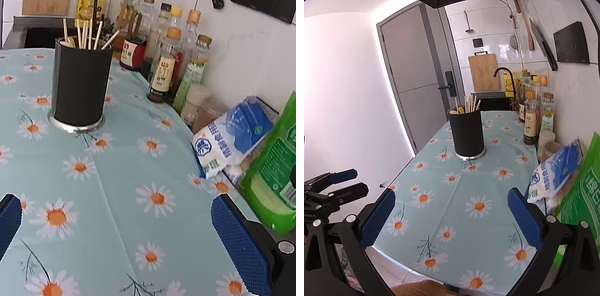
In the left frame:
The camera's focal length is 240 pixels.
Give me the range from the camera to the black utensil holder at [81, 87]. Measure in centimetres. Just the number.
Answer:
41.1
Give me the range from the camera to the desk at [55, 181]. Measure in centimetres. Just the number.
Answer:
34.9
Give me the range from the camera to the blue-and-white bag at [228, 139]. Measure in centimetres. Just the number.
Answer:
42.4
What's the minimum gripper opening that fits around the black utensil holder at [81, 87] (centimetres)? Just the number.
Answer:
10.1
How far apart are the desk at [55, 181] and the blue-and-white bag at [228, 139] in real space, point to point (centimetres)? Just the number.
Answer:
32.3
